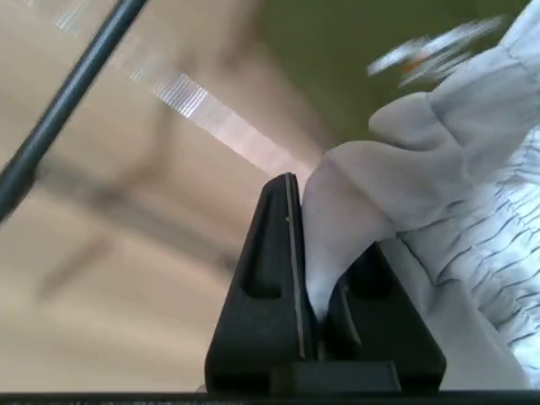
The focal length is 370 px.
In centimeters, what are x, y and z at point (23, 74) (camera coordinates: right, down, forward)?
(-35.8, -18.5, 52.4)

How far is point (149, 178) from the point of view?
0.66 m

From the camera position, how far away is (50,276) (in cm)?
66.3

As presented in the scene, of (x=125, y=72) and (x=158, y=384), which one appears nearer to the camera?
(x=125, y=72)

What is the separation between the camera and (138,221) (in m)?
0.69

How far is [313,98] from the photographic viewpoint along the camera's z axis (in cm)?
69.3

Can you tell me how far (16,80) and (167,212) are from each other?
1.021 feet

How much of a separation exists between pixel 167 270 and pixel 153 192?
181 mm

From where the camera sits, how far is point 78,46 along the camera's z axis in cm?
53.4

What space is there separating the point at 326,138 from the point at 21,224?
57.7cm

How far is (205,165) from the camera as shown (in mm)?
693

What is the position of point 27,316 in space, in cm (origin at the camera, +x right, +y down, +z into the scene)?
(-45.2, 21.3, 67.5)

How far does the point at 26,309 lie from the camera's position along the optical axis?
2.196 feet

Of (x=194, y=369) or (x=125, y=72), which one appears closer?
(x=125, y=72)

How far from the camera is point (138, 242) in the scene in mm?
710

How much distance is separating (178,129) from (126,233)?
0.22 meters

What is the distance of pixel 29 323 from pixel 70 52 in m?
0.50

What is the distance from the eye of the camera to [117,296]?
736 mm

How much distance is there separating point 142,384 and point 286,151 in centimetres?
64.6

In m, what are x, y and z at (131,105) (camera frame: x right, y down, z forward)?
(-0.228, -0.160, 0.597)

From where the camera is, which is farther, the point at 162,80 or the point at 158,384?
the point at 158,384
